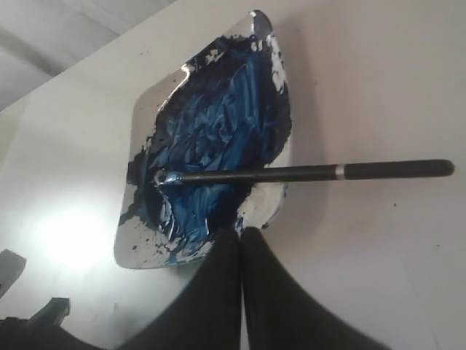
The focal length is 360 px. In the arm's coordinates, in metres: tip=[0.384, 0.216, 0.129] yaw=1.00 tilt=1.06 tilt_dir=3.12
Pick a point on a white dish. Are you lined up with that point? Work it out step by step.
White dish: pixel (135, 245)
Spot straight below the gripper: (386, 299)
Error right in the picture ~ -0.243 m
Error up in the picture ~ 0.067 m
Picture right, in the arm's axes = (cos(yaw), sin(yaw)) = (cos(1.00), sin(1.00)) = (0.540, 0.841)
Picture up, in the arm's axes = (-sin(yaw), cos(yaw)) = (-0.841, 0.540)
Move = error right * picture right + error up * picture up = -0.243 * (0.540, 0.841) + 0.067 * (-0.841, 0.540) = (-0.188, -0.168) m
New position = tip + move = (0.384, 0.216) + (-0.188, -0.168) = (0.196, 0.048) m
Length of the move = sqrt((-0.188)**2 + (-0.168)**2) = 0.252 m
Lined up (within 0.02 m)? 0.252 >= 0.02, so no
